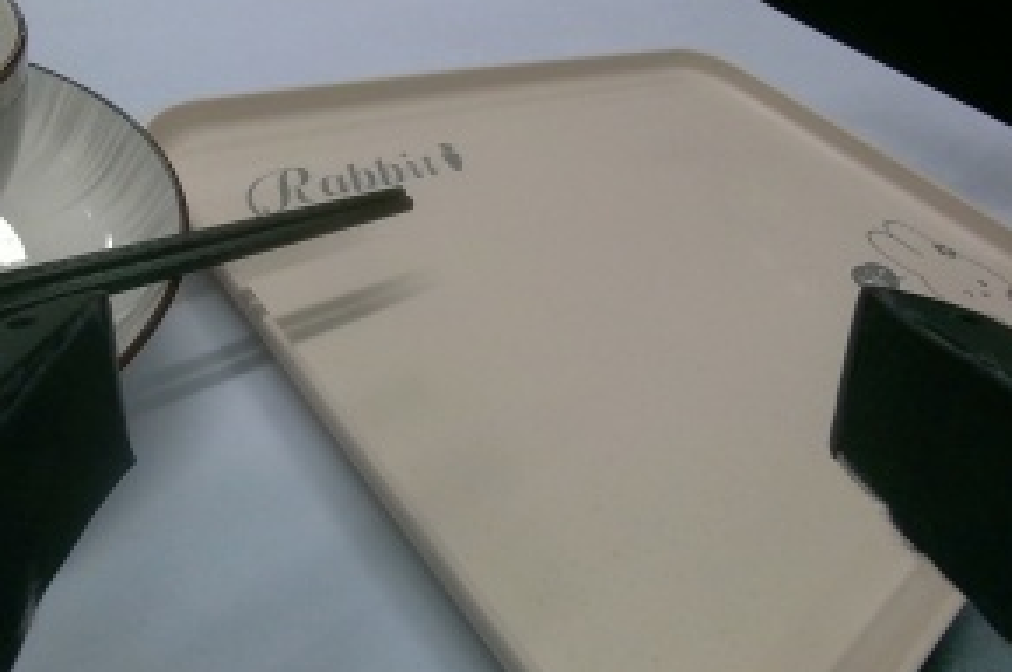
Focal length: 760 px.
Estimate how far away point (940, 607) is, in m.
0.190
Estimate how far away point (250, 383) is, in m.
0.204
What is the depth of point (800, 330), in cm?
28.4
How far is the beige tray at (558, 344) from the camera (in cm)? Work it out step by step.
True size ≈ 26.9 cm
Edge pixels: (183, 108), (898, 536)
Apparent size = √((898 − 183)² + (536 − 108)²) = 833 px
Distance from the camera = focal length × true size / apparent size = 760 × 26.9 / 833 = 24.5 cm
